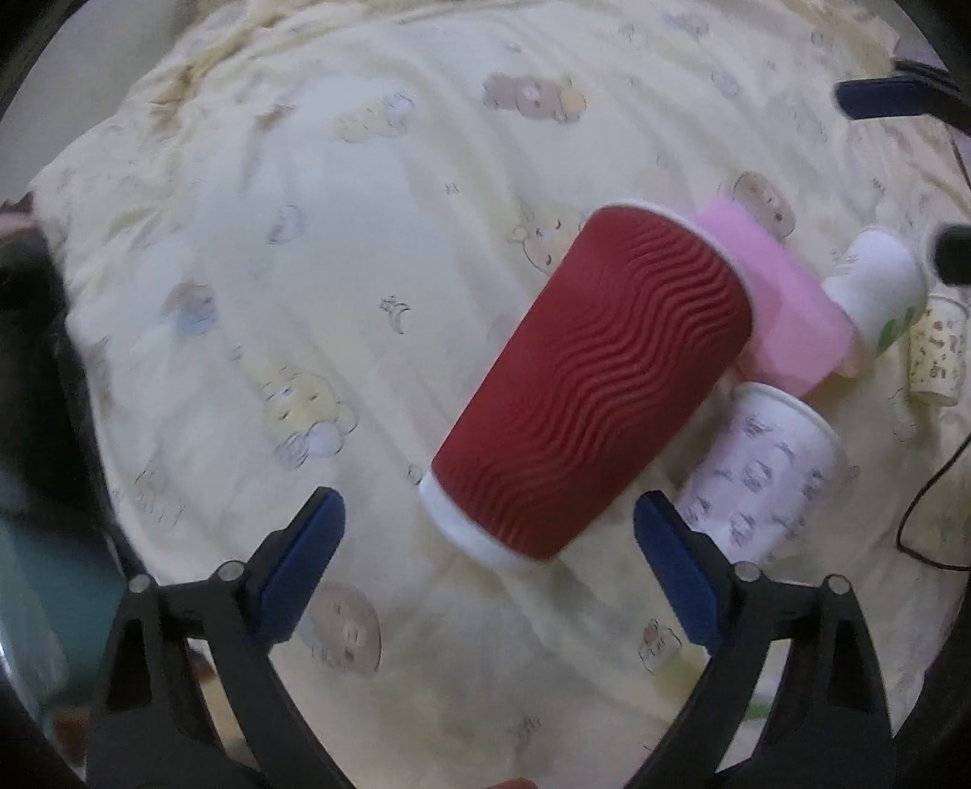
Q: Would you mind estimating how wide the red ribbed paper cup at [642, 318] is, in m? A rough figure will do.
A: About 0.06 m across.
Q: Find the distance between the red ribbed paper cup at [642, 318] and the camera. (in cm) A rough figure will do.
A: Maybe 10 cm.
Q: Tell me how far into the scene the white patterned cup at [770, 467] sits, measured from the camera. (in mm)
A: Looks like 105 mm.
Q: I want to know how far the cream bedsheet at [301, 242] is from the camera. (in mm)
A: 194 mm.
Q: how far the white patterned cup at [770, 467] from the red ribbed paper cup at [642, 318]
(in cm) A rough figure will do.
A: They're about 7 cm apart.
